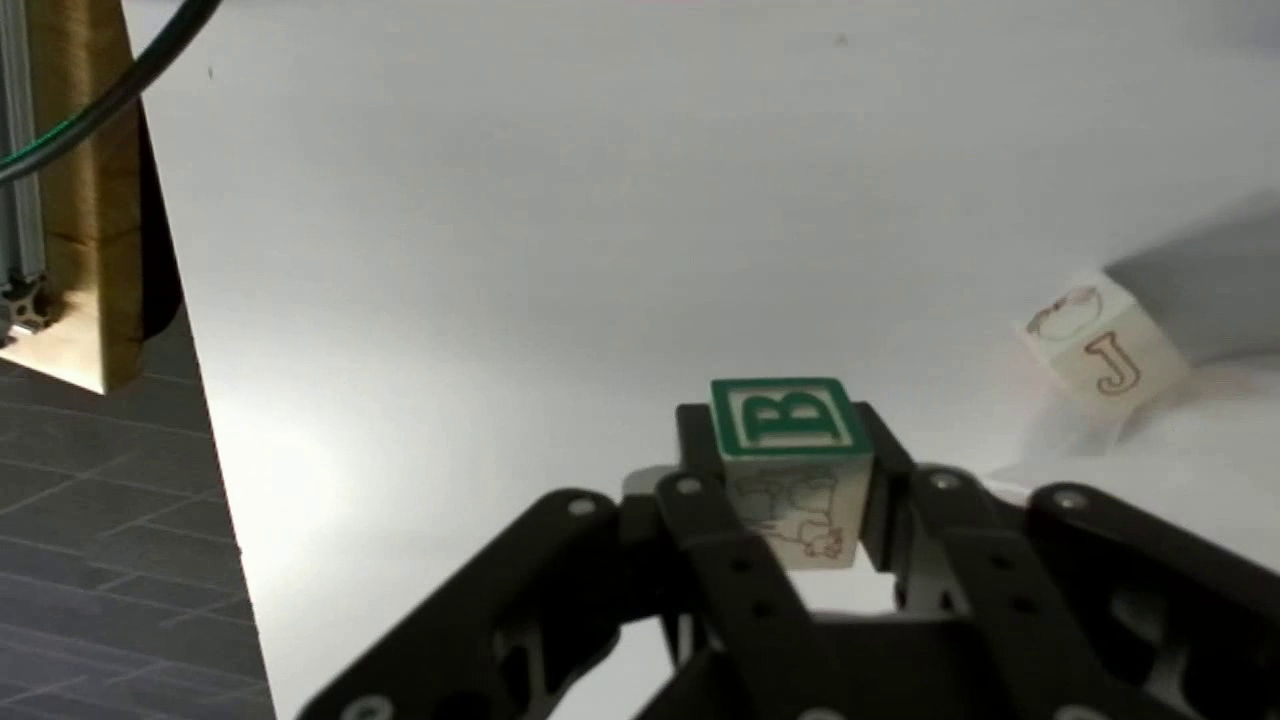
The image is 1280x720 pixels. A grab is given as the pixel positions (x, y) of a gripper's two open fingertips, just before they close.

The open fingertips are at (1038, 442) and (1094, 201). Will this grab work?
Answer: Yes

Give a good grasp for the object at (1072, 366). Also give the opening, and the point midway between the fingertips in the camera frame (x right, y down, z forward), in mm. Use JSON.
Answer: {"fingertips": [[1008, 279], [1157, 400]], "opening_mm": 66, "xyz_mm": [142, -7, 237]}

